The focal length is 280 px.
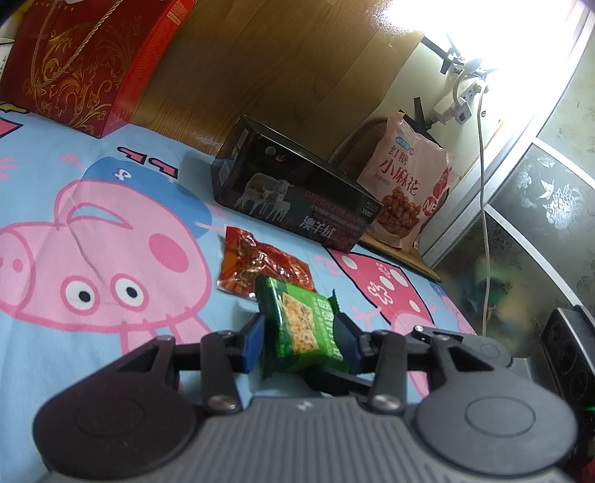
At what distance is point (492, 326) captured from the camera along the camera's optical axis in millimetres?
605

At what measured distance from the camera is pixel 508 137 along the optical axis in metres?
0.587

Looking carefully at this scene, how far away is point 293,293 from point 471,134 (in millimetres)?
695

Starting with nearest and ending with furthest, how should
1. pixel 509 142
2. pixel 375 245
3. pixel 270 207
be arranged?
pixel 270 207 < pixel 375 245 < pixel 509 142

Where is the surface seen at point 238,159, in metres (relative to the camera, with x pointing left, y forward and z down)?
(0.065, 0.256, -0.093)

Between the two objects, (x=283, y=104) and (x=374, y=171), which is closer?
(x=283, y=104)

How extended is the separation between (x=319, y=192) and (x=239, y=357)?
24.0 cm

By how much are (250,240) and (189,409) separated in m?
0.181

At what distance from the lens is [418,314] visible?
364 mm

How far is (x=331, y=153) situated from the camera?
1.659 feet

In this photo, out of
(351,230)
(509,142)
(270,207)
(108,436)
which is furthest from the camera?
(509,142)

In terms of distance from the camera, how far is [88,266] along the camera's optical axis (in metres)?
0.121

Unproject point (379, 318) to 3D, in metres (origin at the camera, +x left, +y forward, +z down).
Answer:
(-0.080, 0.285, 0.069)

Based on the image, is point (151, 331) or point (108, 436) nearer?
point (108, 436)

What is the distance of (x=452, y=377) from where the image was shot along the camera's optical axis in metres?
0.066

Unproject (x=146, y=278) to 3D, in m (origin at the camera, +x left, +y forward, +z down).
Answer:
(0.094, 0.146, 0.014)

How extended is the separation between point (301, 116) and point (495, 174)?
0.593 m

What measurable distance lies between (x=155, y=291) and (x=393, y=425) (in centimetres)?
14.2

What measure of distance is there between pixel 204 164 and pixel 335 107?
0.244 m

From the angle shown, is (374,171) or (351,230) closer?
(351,230)

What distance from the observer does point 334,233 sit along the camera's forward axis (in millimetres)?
352

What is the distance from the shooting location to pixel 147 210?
191 millimetres

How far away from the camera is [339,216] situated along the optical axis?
1.103 ft
